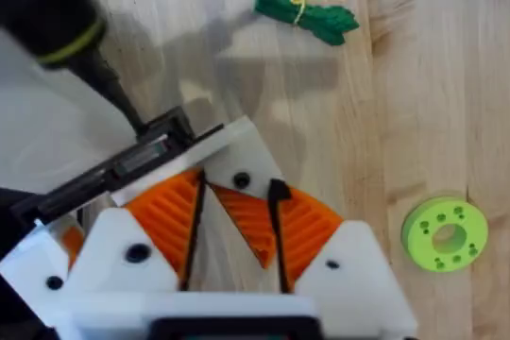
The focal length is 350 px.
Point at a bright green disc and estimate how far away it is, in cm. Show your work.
Location: (444, 235)
Edges: (401, 234), (487, 234)
Size in the image = 487 − 401 = 86 px
Physical size ≈ 9.1 cm
Distance from the camera = focal length × physical size / size in the image = 350 × 9.1 / 86 = 37.0 cm
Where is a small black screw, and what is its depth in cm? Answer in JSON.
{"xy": [139, 250], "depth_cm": 14.2}
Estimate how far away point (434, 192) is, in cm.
38.9
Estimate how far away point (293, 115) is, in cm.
36.7
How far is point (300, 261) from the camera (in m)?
0.148
